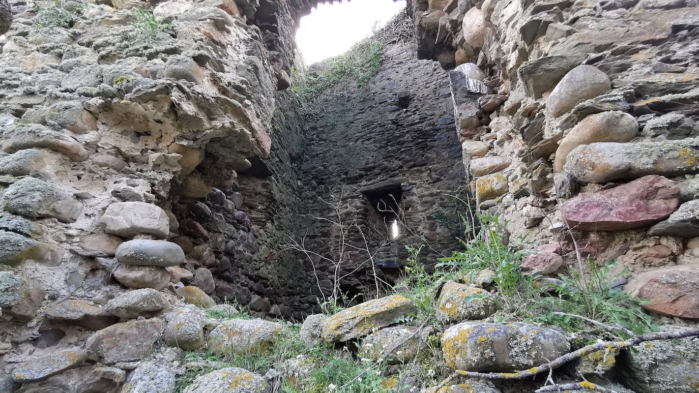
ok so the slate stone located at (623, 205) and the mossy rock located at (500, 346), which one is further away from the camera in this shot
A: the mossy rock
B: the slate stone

B: the slate stone

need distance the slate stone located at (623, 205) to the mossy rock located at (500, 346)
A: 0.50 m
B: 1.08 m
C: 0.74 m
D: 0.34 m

C: 0.74 m

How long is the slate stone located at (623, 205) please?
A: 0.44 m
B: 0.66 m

A: 0.44 m

